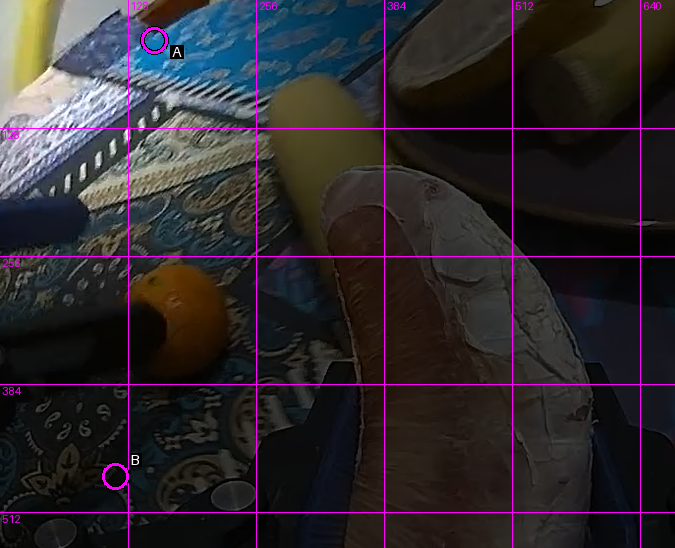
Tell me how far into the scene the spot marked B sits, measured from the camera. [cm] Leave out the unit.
15.6
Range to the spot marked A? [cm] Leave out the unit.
38.6
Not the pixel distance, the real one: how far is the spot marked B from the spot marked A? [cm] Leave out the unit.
32.0
